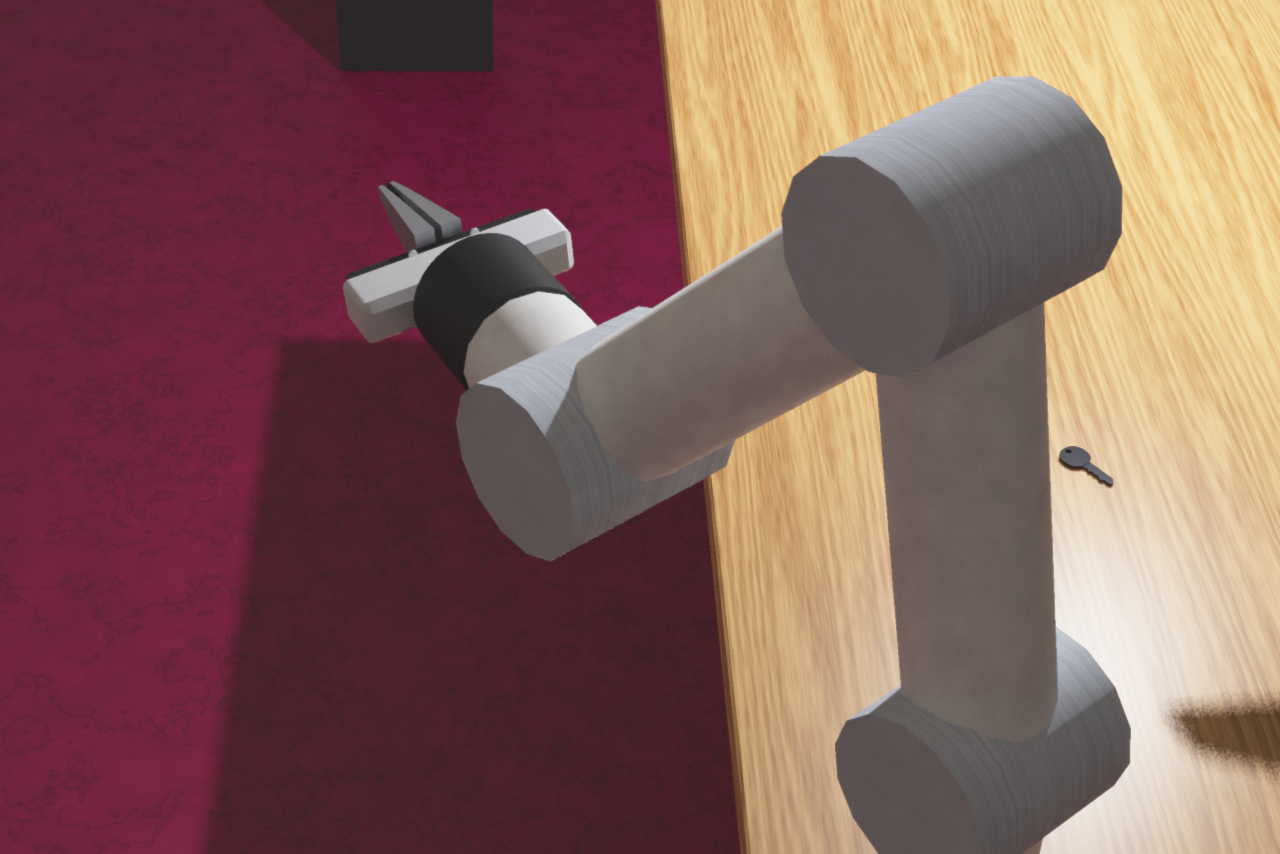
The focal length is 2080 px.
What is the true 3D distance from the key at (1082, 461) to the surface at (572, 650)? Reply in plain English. 0.95 meters or so.
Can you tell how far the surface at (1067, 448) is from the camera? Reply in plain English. Roughly 1.33 meters from the viewpoint.
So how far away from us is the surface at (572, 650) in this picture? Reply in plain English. Approximately 2.19 meters.
